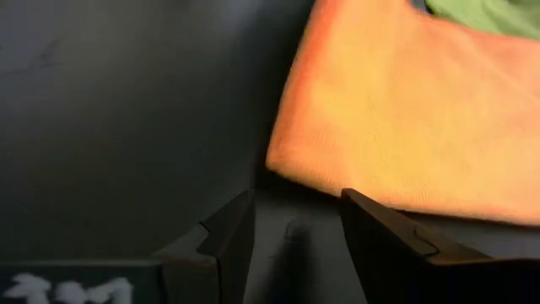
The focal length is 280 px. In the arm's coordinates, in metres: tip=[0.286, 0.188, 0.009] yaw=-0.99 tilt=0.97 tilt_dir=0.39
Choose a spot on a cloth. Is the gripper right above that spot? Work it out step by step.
Cloth: at (407, 126)
Spot straight below the gripper: (284, 216)
Offset right in the picture: about 0.062 m
Offset up in the picture: about 0.047 m
Picture right, in the arm's axes = (cos(yaw), sin(yaw)) = (cos(-0.99), sin(-0.99)) = (0.549, -0.836)
Picture up, in the arm's axes = (-sin(yaw), cos(yaw)) = (0.836, 0.549)
Move = offset right * picture right + offset up * picture up = 0.062 * (0.549, -0.836) + 0.047 * (0.836, 0.549) = (0.073, -0.026) m
Goal = tip + move = (0.286, 0.188) + (0.073, -0.026) = (0.359, 0.162) m
Length of the move = sqrt(0.073^2 + (-0.026)^2) = 0.077 m
Lined up (within 0.02 m)? 0.077 >= 0.02, so no
